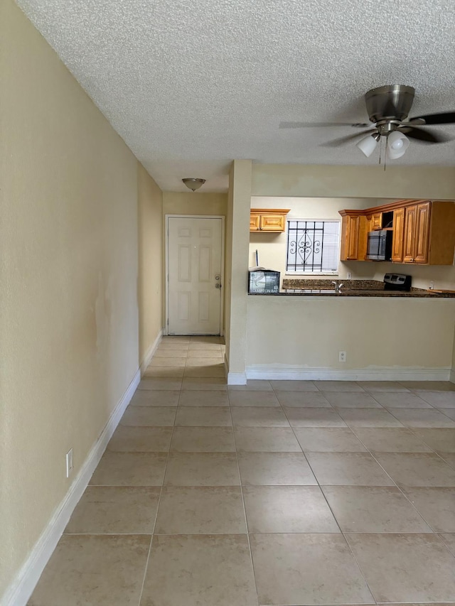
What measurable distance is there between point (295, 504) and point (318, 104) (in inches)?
95.1

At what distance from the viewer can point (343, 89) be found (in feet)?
7.35

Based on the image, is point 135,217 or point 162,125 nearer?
point 162,125

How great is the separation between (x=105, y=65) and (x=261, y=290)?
2.80 metres

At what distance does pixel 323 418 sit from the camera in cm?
354

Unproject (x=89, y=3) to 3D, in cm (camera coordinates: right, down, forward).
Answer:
(-53, -114, 151)

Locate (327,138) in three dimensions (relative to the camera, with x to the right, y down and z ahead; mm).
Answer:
(808, -1329, 3205)

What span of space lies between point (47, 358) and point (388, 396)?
3.48m

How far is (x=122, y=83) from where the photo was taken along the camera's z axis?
2227 mm

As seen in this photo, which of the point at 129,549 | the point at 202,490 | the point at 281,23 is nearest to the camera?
the point at 281,23

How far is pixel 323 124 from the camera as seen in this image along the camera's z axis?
2.39 meters

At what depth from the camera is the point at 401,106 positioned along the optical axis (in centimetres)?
224

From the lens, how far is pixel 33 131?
1.66 meters

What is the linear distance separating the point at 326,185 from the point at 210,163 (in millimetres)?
1272

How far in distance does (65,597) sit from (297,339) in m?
3.35

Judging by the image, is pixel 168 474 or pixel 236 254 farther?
pixel 236 254

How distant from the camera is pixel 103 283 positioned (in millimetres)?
2836

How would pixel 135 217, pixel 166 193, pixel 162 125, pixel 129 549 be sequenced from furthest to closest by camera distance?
pixel 166 193 > pixel 135 217 > pixel 162 125 > pixel 129 549

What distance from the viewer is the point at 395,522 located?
215 cm

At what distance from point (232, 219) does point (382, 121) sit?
2.05 meters

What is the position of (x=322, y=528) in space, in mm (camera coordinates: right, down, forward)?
(503, 1194, 2098)

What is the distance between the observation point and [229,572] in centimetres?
179

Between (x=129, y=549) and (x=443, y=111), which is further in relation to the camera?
(x=443, y=111)
